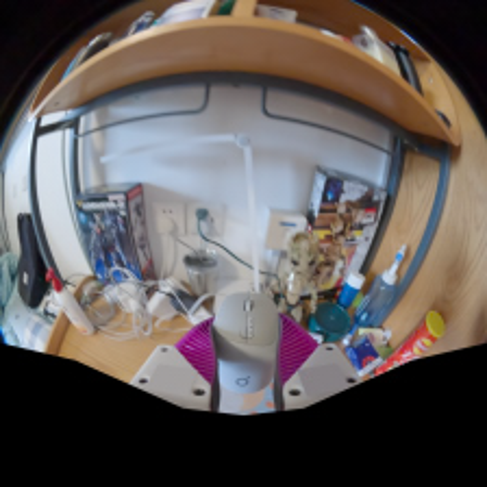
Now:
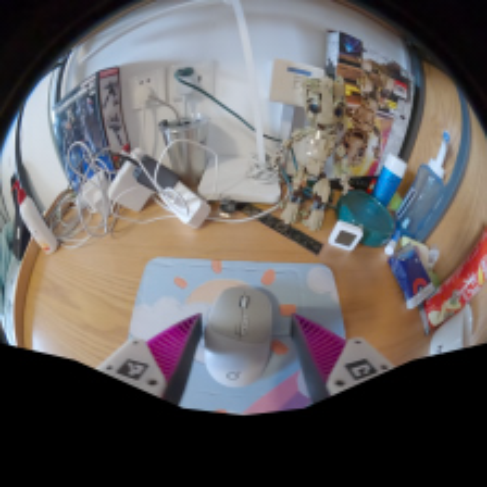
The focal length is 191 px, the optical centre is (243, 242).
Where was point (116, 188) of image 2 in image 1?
[156, 308]
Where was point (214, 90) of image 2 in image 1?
[223, 231]
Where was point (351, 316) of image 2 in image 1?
hidden
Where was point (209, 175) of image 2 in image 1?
[220, 298]
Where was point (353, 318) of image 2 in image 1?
hidden
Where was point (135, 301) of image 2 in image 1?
hidden
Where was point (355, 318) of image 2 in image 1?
hidden
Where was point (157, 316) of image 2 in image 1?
hidden
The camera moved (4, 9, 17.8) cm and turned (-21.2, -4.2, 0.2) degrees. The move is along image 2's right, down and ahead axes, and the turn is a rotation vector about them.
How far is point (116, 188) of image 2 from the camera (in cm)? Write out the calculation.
Same point in image 1: (156, 308)
Lens distortion: too large to triangulate
Depth by eye ≈ 25.4 cm
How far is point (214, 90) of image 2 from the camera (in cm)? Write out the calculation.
Same point in image 1: (223, 231)
Lens distortion: too large to triangulate
Depth by eye ≈ 27.7 cm
